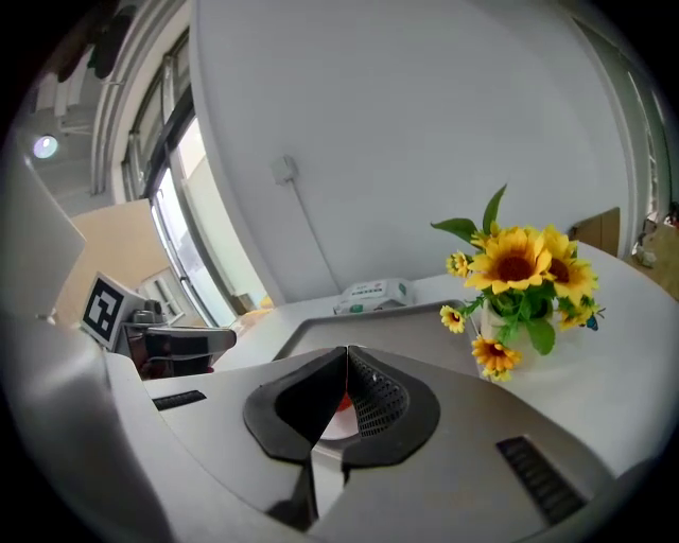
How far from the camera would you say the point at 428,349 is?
219mm

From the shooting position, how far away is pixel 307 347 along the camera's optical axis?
34.0 cm

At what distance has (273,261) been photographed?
687mm

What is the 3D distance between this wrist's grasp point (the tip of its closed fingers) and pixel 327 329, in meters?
0.28

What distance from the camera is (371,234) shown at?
1.775 feet

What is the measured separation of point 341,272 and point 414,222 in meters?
0.33

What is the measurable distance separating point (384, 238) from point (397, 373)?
1.655ft

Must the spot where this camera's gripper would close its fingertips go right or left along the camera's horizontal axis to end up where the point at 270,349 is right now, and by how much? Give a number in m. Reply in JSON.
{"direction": "left", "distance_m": 0.207}

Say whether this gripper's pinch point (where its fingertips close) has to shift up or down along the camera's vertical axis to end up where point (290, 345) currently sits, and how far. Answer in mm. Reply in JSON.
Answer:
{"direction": "down", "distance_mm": 127}

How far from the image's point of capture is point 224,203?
2.008ft

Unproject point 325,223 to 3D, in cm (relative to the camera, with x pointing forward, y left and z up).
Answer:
(56.8, 7.3, 17.5)

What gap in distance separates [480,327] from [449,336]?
5.9 centimetres

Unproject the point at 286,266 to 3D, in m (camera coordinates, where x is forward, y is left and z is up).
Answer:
(0.680, 0.256, 0.019)

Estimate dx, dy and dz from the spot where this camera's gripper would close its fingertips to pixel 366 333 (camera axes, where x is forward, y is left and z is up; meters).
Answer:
(0.205, -0.050, -0.074)

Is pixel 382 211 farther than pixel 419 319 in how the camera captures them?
Yes

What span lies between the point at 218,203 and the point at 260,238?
81.5 cm

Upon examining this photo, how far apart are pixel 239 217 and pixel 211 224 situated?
0.85 m

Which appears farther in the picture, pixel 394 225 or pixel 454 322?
pixel 394 225

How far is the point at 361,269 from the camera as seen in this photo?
1.986 ft

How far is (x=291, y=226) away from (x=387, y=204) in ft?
1.22

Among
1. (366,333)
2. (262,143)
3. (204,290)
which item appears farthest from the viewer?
(204,290)

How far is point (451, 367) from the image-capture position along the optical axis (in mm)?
176

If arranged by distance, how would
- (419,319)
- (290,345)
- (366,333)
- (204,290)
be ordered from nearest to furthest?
(419,319) < (366,333) < (290,345) < (204,290)

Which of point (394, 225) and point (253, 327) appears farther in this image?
point (253, 327)

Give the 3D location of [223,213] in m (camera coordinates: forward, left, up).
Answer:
(1.032, 0.948, 0.447)

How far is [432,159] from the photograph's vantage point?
394mm

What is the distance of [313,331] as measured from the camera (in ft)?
1.27
